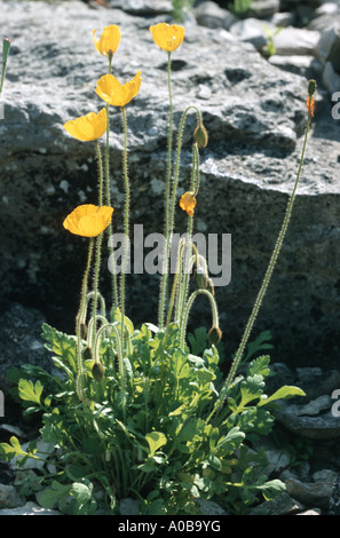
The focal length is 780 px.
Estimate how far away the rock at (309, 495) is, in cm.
294.9
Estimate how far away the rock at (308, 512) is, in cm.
284.2
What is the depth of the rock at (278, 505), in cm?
289.6
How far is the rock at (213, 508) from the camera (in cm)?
286.1
